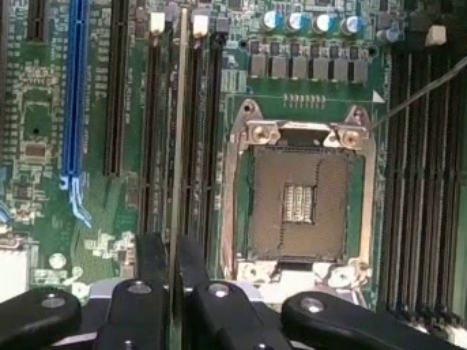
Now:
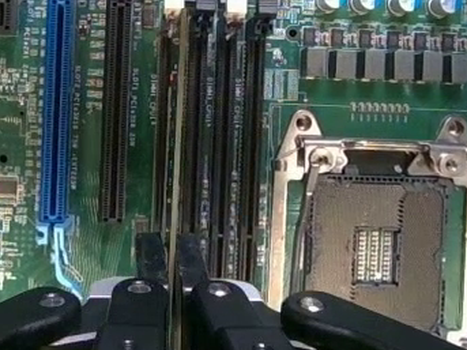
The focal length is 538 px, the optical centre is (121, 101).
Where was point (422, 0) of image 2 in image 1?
[335, 22]
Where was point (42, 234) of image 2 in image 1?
[64, 183]
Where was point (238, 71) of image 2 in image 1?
[203, 71]
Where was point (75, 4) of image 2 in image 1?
[88, 22]
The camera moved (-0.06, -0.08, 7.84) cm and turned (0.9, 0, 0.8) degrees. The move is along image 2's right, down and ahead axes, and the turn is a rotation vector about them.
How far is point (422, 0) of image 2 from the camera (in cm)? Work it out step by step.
Match in image 1: (335, 22)
Lens distortion: small
Corrected for the turn = (335, 22) rotated by (-0.9, 0, -0.8) degrees = (333, 28)
Disparity in x = 333 - 422 = -89 px
Pixels from centre = 333 - 121 = 212 px
Depth = (focal length * move right - pixels from centre * move ahead) / disparity = (538 * (-0.06) - 212 * 7.84) / (-89) = (-32.28 - 1662.08) / (-89) = -1694.36 / (-89) = 19.0 cm
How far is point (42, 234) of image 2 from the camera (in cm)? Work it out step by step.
Match in image 1: (64, 183)
Lens distortion: small
Corrected for the turn = (64, 183) rotated by (-0.9, 0, -0.8) degrees = (65, 192)
Disparity in y = 192 - 234 = -42 px
Pixels from centre = 192 - 101 = 91 px
Depth = (focal length * move down - pixels from centre * move ahead) / disparity = (538 * (-0.08) - 91 * 7.84) / (-42) = (-43.04 - 713.44) / (-42) = -756.48 / (-42) = 18.0 cm
